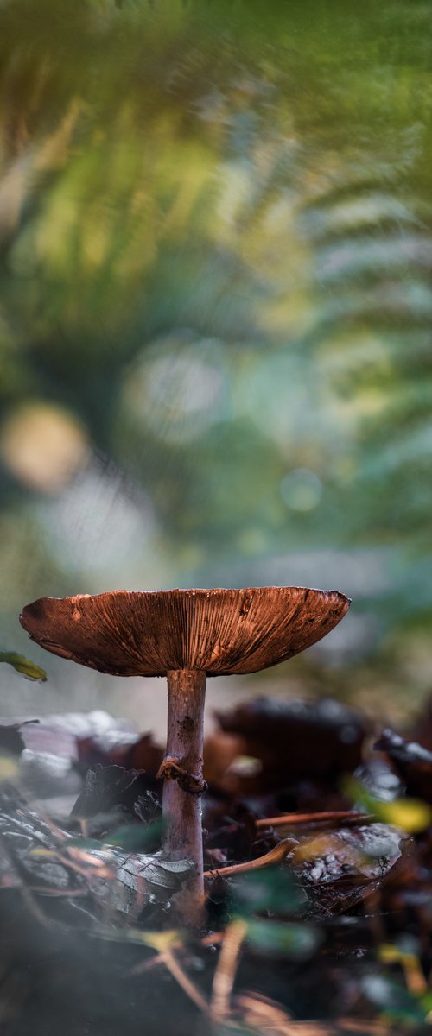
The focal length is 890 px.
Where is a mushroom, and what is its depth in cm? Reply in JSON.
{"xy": [185, 664], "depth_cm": 25.4}
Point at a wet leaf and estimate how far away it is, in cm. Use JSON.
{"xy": [103, 789], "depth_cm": 25.4}
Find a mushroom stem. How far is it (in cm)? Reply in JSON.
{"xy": [186, 786], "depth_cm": 24.5}
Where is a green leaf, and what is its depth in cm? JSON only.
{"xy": [284, 938], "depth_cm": 19.3}
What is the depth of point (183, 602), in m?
0.221
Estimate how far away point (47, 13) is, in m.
0.362
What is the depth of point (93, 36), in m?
0.365
